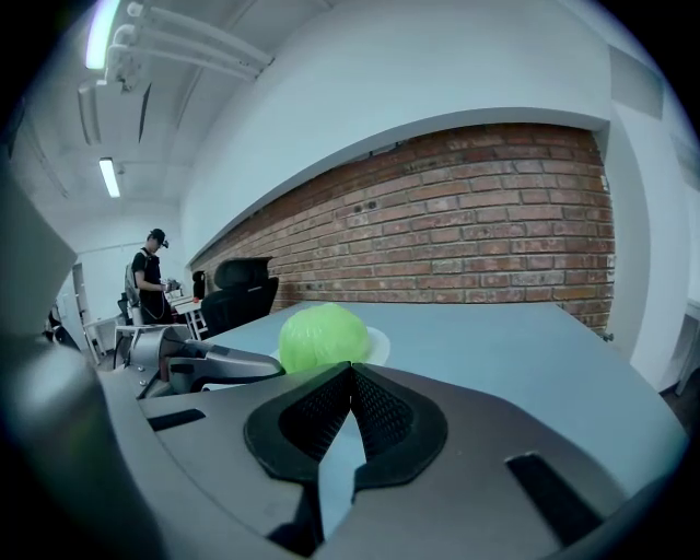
Depth estimate for the spot at [395, 142], please.
That's 54.5cm.
Distance from camera: which is greater, the spot at [352, 378] or the spot at [261, 395]?
Probably the spot at [352, 378].
For the spot at [462, 378] and the spot at [317, 251], which is farther from the camera?
My answer is the spot at [317, 251].
Distance of the spot at [456, 201] from the lens?
Its depth is about 49.6cm.
